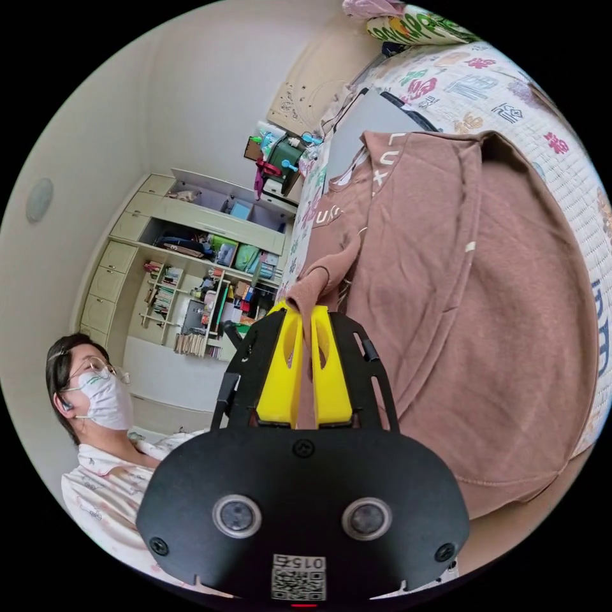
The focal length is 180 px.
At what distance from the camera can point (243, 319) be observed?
288.9 cm

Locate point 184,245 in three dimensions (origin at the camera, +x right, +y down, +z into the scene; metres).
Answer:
(-1.900, -1.016, 2.324)

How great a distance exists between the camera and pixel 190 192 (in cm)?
233.7

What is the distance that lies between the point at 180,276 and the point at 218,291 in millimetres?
887

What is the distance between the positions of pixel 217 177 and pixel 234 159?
0.475 m

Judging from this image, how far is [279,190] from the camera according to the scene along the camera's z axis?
213.0 centimetres

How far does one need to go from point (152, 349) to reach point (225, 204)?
9.345 ft

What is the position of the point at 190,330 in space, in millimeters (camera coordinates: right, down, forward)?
(-1881, 323, 2555)

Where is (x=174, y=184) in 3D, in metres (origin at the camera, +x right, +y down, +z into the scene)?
(-2.312, -2.198, 2.169)

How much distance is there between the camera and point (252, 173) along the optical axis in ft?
7.278

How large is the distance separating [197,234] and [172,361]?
7.186 ft

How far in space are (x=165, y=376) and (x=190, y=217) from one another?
2.699 m

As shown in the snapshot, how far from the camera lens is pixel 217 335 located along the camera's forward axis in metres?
2.512

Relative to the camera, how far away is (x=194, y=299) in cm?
272.0

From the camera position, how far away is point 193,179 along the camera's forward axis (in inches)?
87.30

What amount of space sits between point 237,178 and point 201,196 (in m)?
0.812

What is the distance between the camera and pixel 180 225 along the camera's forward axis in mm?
2385

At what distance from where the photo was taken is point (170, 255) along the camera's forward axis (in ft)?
7.417
